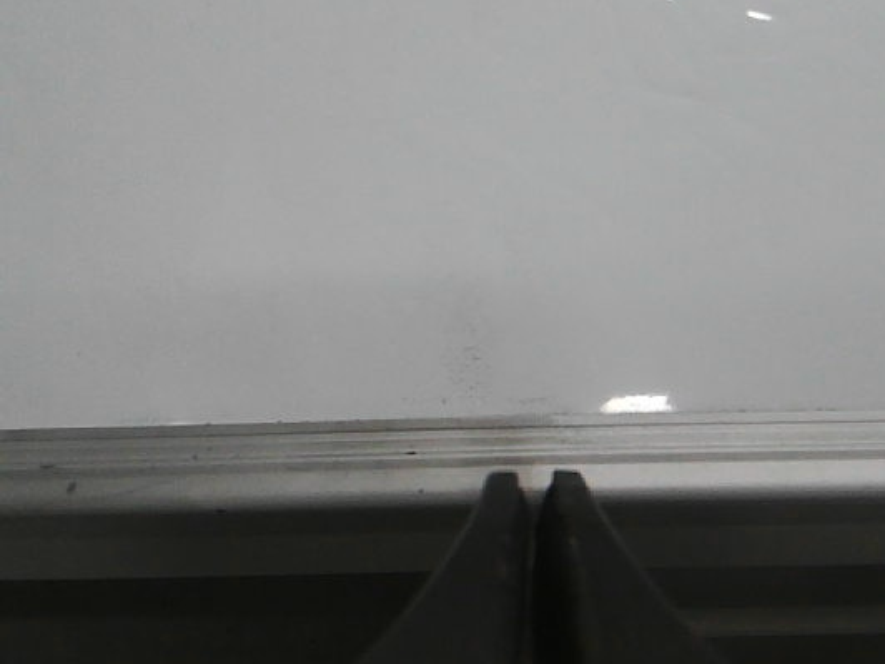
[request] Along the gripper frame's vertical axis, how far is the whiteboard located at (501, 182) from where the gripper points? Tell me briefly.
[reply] It's 0.030 m up in the gripper's frame.
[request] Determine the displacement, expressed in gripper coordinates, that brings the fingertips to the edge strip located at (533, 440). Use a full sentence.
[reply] Move the gripper 0.001 m right, 0.023 m down and 0.065 m forward.
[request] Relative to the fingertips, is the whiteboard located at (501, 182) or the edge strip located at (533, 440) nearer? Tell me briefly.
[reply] Nearer: the edge strip
